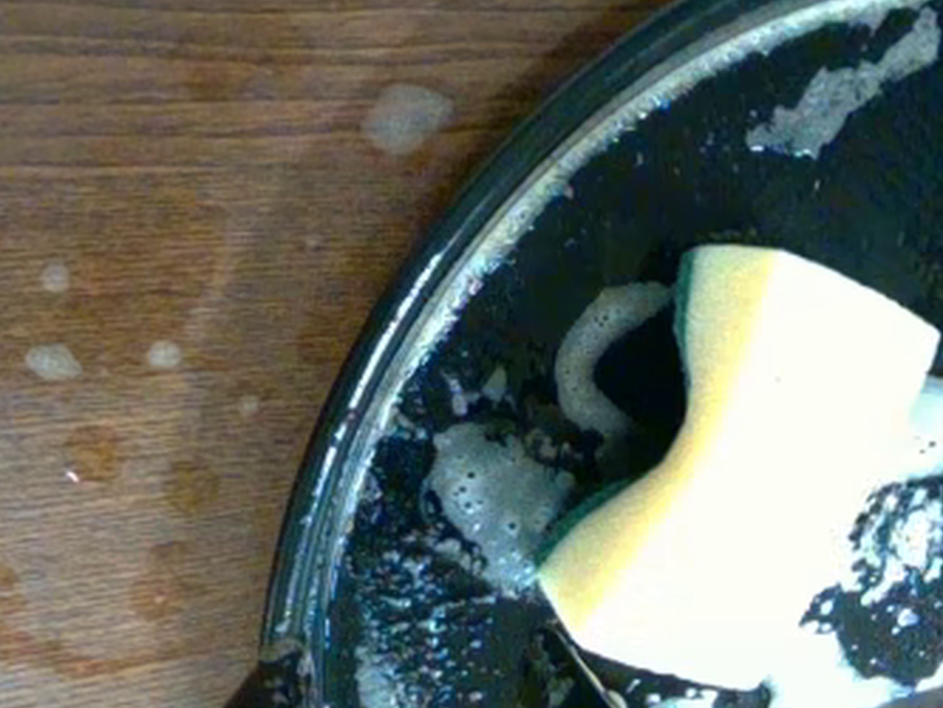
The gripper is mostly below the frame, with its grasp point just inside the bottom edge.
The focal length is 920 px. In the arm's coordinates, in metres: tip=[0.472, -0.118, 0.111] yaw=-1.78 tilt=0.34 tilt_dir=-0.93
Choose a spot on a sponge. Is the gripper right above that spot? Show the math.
Sponge: at (689, 564)
Going straight down, the gripper lands at: (307, 420)
Offset right in the image ≈ 0.078 m
Offset up in the image ≈ -0.029 m
Image right, in the arm's axes = (cos(yaw), sin(yaw)) = (cos(-1.78), sin(-1.78)) = (-0.208, -0.978)
Image up, in the arm's axes = (-sin(yaw), cos(yaw)) = (0.978, -0.208)
Move = offset right × image right + offset up × image up = 0.078 × (-0.208, -0.978) + (-0.029) × (0.978, -0.208) = (-0.045, -0.070) m
Target = tip + move = (0.472, -0.118) + (-0.045, -0.070) = (0.427, -0.188) m
Length of the move = √((-0.045)² + (-0.070)²) = 0.083 m
Lined up (within 0.02 m)? 0.083 ≥ 0.02, so no
